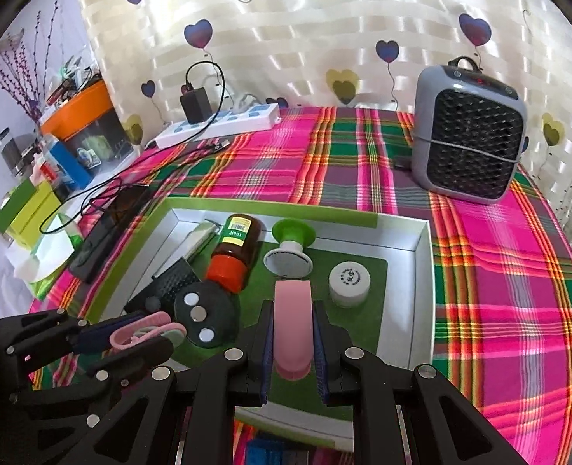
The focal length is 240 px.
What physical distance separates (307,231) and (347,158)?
0.501 ft

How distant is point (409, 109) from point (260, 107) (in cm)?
28.1

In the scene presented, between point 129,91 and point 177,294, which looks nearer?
point 177,294

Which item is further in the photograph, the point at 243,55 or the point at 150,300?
the point at 243,55

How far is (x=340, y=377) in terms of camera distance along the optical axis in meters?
0.07

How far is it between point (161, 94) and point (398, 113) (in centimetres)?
52.1

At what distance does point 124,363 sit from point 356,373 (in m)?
0.11

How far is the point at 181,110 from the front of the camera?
0.49m

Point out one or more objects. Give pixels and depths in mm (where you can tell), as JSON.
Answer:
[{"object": "tabletop", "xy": [486, 259], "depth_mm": 151}, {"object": "sunlit cream curtain", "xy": [331, 34]}]

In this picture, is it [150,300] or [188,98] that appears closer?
[150,300]

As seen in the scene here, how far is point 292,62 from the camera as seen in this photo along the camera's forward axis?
14.22 inches

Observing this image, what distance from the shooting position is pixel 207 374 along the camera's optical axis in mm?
64

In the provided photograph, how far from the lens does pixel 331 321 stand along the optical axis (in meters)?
0.15

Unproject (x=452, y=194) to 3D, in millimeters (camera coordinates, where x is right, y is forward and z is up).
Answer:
(166, 196, 41)

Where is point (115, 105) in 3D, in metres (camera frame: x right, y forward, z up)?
(-0.364, 0.362, 0.278)

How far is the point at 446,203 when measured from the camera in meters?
0.20

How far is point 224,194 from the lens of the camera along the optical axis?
26.3 cm

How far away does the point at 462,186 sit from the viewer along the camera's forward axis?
0.592 ft
